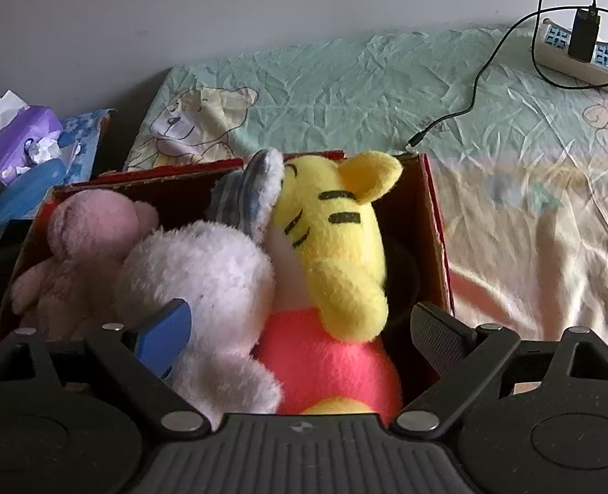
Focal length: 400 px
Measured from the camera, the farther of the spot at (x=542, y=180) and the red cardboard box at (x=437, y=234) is the spot at (x=542, y=180).
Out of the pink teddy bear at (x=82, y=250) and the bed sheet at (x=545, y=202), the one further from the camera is the bed sheet.
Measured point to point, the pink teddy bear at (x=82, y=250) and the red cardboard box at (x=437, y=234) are 19.9 cm apart.
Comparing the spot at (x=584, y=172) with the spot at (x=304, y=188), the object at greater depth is the spot at (x=584, y=172).
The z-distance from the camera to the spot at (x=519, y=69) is 46.8 cm.
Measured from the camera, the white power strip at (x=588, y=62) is 40.8 cm away.
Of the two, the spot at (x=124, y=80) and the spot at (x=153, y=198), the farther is the spot at (x=124, y=80).
